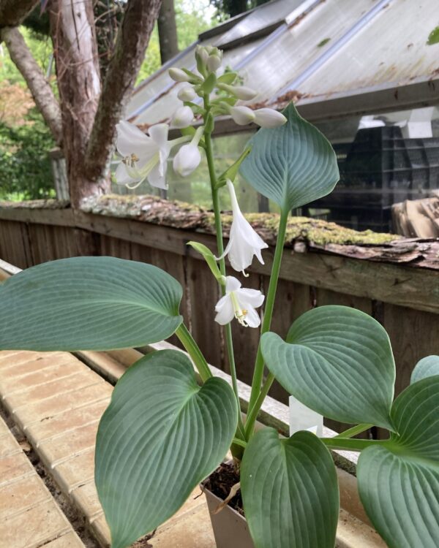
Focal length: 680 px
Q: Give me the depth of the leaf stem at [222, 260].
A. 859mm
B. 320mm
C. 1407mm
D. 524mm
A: A. 859mm
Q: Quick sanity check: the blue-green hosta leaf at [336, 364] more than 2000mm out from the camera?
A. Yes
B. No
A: B. No
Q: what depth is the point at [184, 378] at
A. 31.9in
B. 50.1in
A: A. 31.9in
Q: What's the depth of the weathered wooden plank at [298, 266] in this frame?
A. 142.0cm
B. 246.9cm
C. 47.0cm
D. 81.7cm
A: A. 142.0cm
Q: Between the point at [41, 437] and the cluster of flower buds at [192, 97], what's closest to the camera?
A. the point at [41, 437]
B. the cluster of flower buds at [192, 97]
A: B. the cluster of flower buds at [192, 97]
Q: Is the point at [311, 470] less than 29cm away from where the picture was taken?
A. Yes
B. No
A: B. No
